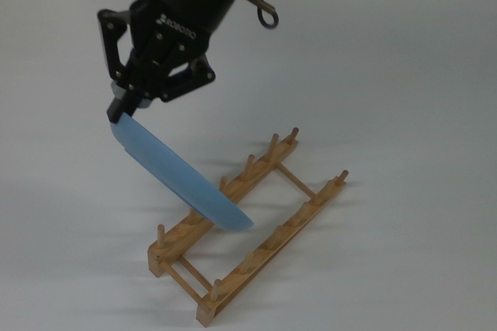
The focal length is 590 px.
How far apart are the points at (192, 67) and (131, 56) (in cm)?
6.0
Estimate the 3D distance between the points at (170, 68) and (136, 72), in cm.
3.2
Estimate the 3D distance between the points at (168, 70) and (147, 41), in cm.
3.6
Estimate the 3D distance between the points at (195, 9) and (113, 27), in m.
0.074
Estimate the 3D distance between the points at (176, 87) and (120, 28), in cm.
7.9
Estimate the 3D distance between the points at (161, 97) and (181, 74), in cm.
3.1
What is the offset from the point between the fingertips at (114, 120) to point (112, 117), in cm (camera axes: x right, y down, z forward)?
0.0, -0.2, -1.2
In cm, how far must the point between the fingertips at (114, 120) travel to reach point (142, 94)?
4.3
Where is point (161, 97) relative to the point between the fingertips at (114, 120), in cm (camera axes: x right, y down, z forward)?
4.8, -2.0, -1.4
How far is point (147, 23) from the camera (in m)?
0.524
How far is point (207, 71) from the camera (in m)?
0.567
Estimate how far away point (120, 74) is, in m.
0.544
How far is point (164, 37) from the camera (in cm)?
52.8
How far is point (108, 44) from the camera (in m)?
0.525
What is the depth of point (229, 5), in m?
0.519
